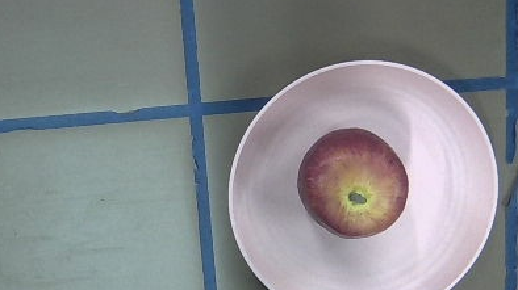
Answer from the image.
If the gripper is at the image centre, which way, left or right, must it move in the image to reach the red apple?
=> Right
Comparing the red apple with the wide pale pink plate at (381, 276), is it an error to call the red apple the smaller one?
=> No
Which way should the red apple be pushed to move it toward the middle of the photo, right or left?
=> Left
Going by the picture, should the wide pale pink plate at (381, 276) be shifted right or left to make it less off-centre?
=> Left
